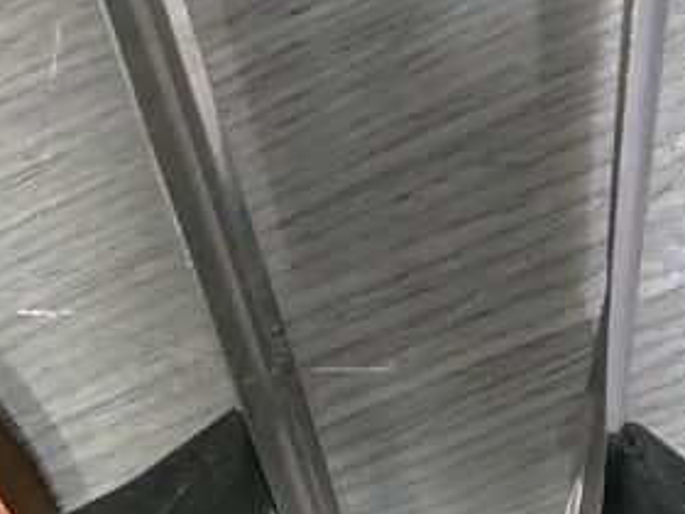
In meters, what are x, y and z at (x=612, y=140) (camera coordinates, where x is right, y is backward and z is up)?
(0.039, -0.134, 0.016)

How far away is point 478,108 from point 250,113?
32 mm

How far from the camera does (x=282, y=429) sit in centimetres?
15.2

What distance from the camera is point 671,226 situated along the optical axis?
0.137m

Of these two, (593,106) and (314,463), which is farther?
(314,463)

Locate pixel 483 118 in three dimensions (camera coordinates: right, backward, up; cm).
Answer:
(2.0, -13.5, 1.9)

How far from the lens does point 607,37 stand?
0.130m

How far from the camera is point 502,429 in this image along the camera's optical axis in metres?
0.150

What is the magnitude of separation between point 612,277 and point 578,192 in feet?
0.046

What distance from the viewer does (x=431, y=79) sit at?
0.134m

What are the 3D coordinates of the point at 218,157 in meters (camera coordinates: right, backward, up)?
(-0.017, -0.140, 0.014)

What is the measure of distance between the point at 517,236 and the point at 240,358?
1.82 inches

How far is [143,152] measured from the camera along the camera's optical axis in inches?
5.57

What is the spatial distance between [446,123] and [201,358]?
0.052 m

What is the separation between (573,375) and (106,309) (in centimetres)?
7.2

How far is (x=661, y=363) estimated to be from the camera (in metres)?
0.144

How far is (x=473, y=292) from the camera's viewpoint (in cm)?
14.3

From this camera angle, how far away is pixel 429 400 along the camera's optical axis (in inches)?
5.87

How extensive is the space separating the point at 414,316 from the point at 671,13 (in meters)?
0.057
